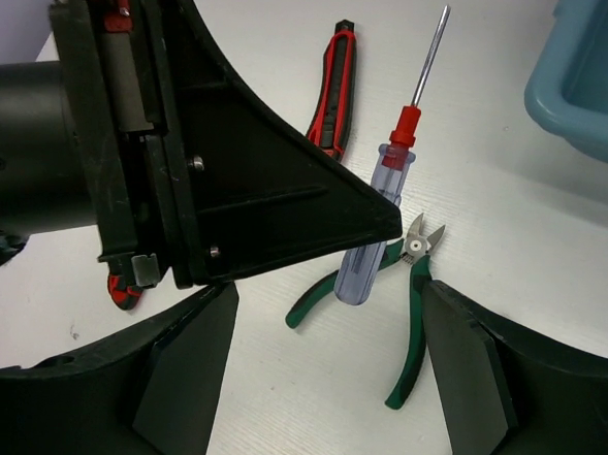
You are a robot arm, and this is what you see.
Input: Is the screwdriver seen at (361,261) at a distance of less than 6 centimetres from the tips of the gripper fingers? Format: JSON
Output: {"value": true}
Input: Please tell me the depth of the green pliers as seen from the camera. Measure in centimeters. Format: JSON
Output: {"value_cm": 33.2}
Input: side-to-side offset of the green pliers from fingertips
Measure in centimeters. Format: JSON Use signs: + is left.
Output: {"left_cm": -7.2}
